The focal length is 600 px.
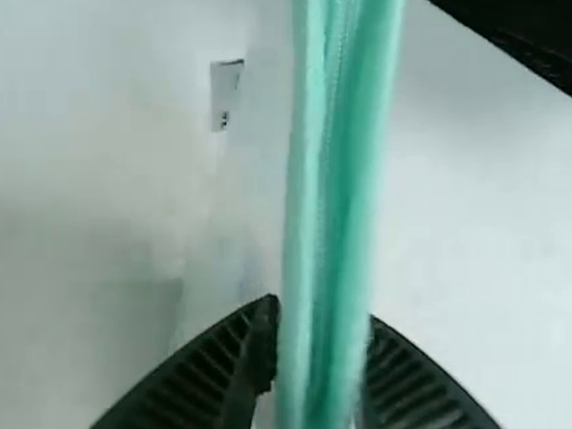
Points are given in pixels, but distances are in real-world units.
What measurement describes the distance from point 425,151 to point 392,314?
11.5 cm

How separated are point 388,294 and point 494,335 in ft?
0.222

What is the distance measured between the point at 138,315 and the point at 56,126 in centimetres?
11.7

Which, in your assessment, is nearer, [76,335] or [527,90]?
[76,335]

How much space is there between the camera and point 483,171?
392 millimetres

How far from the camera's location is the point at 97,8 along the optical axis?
37.8 centimetres

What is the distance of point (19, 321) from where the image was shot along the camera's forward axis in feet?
0.960

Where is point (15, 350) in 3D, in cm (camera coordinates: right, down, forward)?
(-12.6, 6.4, 28.7)

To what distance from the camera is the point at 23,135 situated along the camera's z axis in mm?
333

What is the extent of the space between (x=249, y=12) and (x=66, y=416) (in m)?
0.269

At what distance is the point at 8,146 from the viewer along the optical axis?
32.8cm

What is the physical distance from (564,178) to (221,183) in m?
0.237

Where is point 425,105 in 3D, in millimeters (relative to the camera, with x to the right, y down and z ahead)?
(94, -74, 403)

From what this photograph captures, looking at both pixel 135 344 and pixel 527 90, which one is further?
pixel 527 90

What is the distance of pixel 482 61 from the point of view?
1.416 feet

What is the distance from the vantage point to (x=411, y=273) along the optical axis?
35.0 centimetres

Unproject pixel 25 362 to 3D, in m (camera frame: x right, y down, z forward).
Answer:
(-0.121, 0.069, 0.285)

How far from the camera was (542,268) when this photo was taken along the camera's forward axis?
14.65 inches

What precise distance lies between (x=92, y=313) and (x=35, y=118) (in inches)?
4.55

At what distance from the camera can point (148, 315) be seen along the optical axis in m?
0.307
